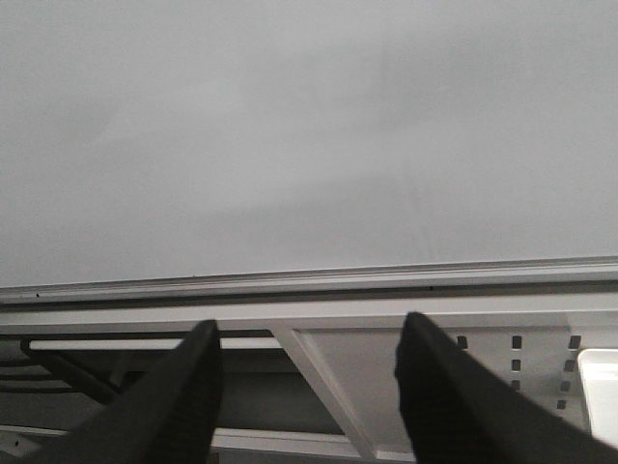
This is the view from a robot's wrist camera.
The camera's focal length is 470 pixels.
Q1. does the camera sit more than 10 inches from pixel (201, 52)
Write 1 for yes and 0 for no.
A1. 0

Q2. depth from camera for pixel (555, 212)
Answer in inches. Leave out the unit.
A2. 10.1

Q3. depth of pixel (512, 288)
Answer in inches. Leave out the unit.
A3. 12.9

